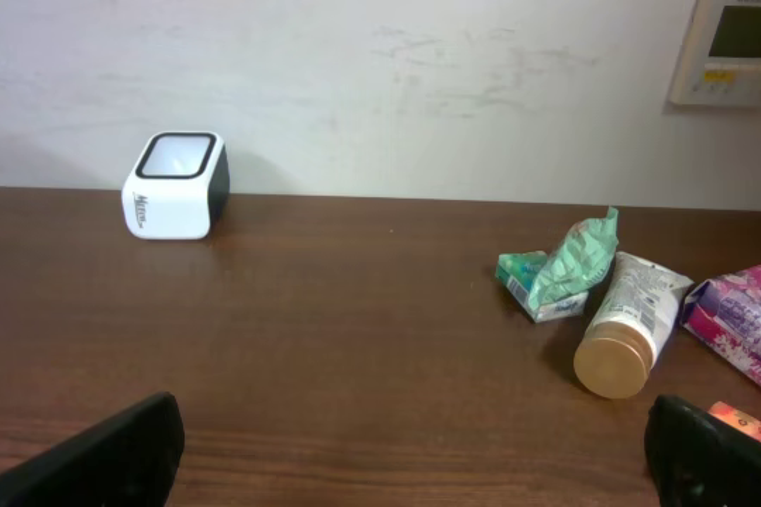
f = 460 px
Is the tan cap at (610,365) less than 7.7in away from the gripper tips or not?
no
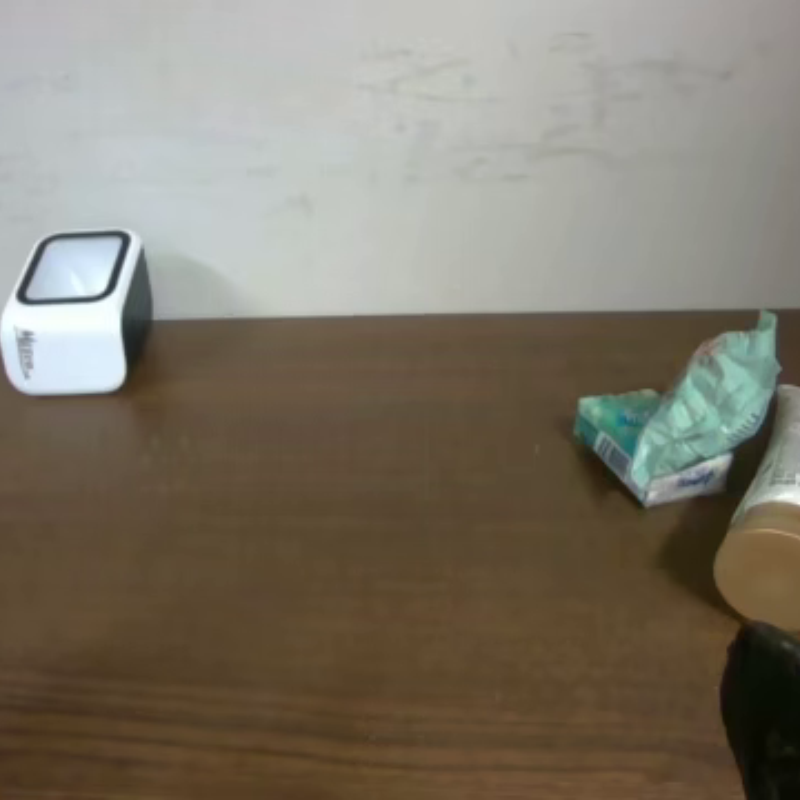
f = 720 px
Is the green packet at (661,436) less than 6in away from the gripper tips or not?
no
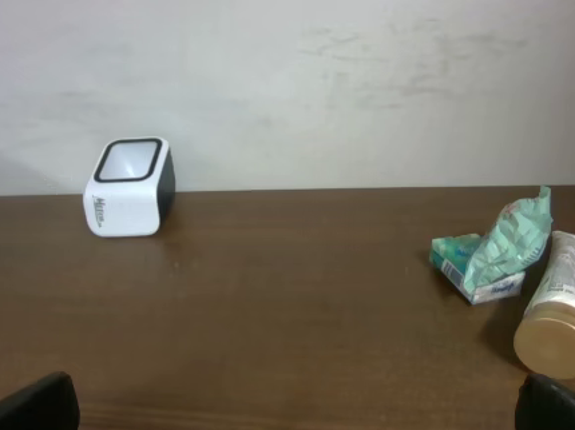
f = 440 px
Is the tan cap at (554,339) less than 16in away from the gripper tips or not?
yes
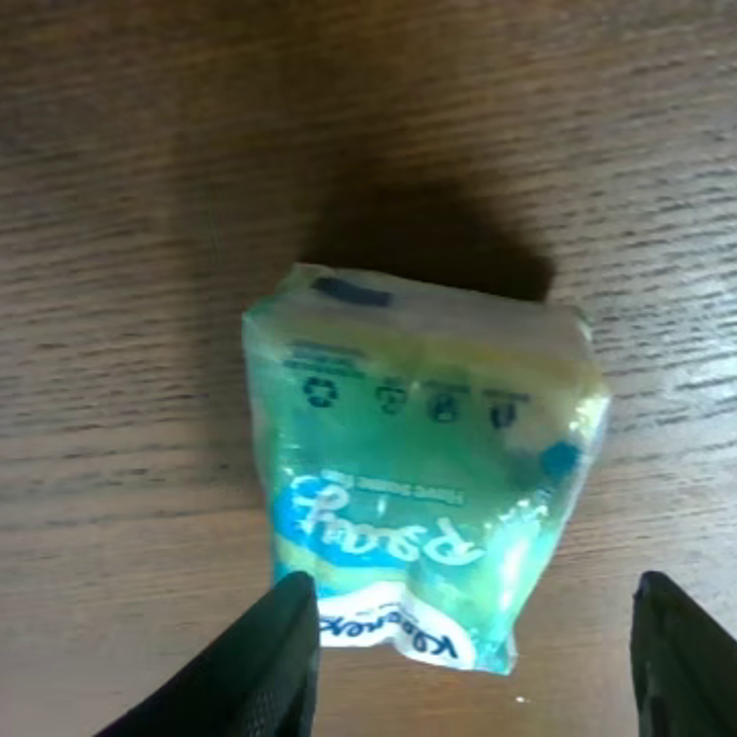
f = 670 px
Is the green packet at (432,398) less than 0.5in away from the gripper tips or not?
no
